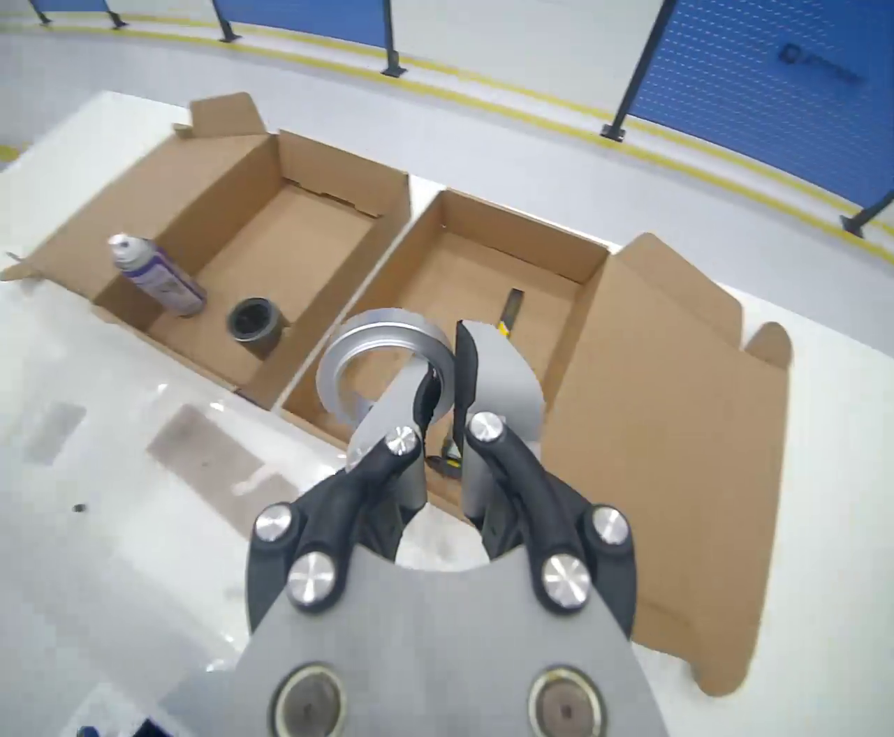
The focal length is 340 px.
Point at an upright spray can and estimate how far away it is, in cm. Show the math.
Position in the image: (158, 271)
Opposite edges: (110, 236), (200, 311)
Apparent span = sqrt((200 - 110)^2 + (311 - 236)^2) = 117 px
True span ≈ 11.3 cm
Depth = focal length * true span / apparent span = 340 * 11.3 / 117 = 32.8 cm
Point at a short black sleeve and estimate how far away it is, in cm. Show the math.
Position in the image: (255, 325)
Opposite edges: (235, 306), (278, 341)
Apparent span = sqrt((278 - 235)^2 + (341 - 306)^2) = 55 px
True span ≈ 5.6 cm
Depth = focal length * true span / apparent span = 340 * 5.6 / 55 = 34.6 cm
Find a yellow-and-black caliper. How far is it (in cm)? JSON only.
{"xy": [512, 307], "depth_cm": 40.4}
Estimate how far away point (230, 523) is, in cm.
30.5
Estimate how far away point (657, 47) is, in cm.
151.5
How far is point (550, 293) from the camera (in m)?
0.418
